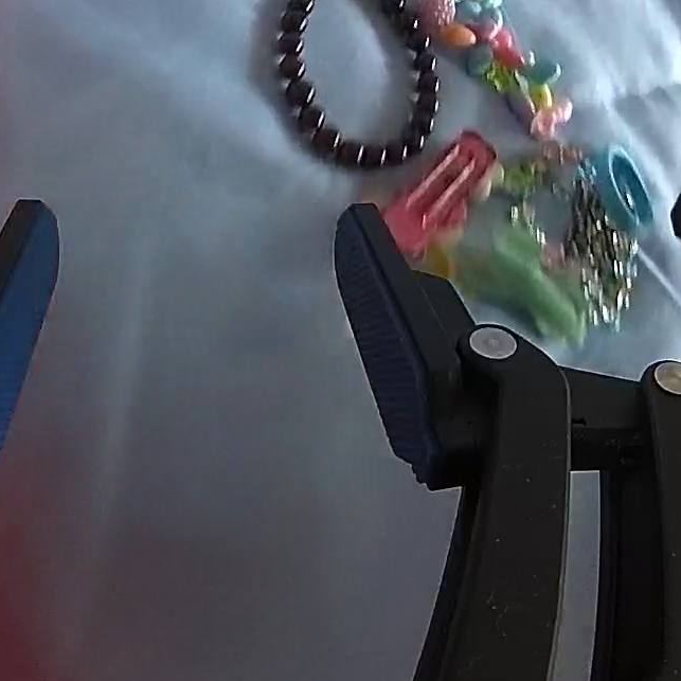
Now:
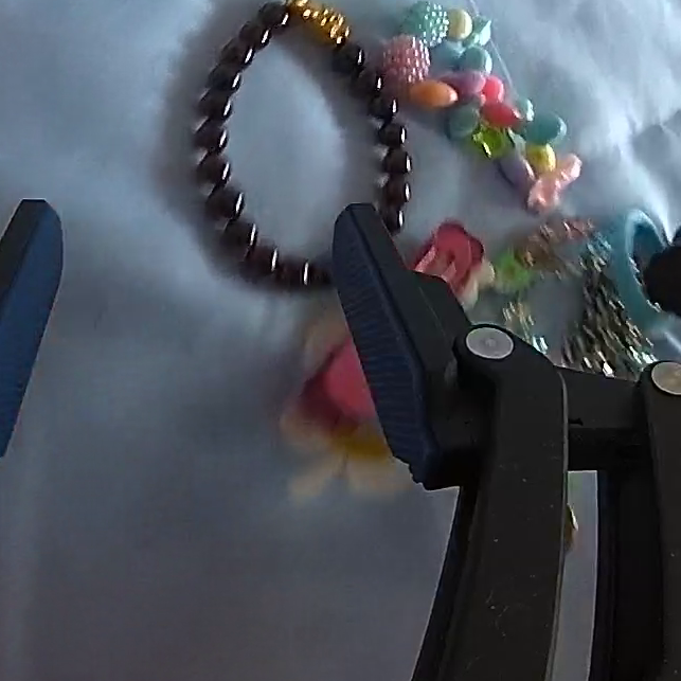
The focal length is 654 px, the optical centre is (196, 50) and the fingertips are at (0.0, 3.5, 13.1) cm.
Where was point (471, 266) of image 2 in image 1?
[486, 166]
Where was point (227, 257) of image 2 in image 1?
[300, 135]
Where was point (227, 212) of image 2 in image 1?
[300, 102]
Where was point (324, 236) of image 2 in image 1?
[373, 130]
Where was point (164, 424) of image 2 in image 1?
[250, 259]
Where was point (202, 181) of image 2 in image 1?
[282, 77]
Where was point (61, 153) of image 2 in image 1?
[175, 42]
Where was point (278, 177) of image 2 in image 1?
[339, 81]
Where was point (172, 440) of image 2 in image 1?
[256, 272]
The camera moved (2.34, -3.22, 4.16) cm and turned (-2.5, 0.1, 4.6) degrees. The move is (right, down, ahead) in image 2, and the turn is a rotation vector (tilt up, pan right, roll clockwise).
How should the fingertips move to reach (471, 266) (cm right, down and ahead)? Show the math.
Same point in image 1: (486, 166)
Lens distortion: too large to triangulate
Estimated depth ≈ 14.3 cm
Right of the camera ≈ 6.7 cm
Down from the camera ≈ 5.3 cm
From the fingertips = (right, down, depth) - fingertips = (6.7, 5.3, 14.3) - (0.0, 3.5, 13.1) = (6.7, 1.8, 1.2) cm
Between the fingers? no
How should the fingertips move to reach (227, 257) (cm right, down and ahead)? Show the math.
Same point in image 1: (300, 135)
Lens distortion: small
Corrected for the turn = (300, 135) rotated by (2.5, -0.1, -4.6) degrees = (304, 98)
Disparity in y = 98 - 257 = -159 px
Pixels from centre = 98 - 50 = 48 px
Depth = (focal length × move down - pixels from centre × move ahead) / disparity = (654 × (-3.22) - 48 × 4.16) / (-159) = (-2105.88 - 199.68) / (-159) = -2305.56 / (-159) = 14.5 cm
Right of the camera ≈ 0.7 cm
Down from the camera ≈ 4.8 cm
From the fingertips = (right, down, depth) - fingertips = (0.7, 4.8, 14.5) - (0.0, 3.5, 13.1) = (0.7, 1.3, 1.4) cm
Between the fingers? maybe
